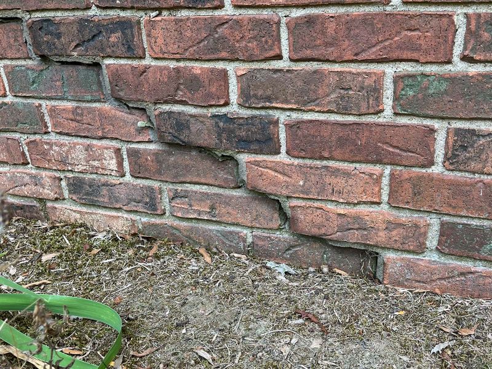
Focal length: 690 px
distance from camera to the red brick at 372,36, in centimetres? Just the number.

79.9

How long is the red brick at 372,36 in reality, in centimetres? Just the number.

19.2

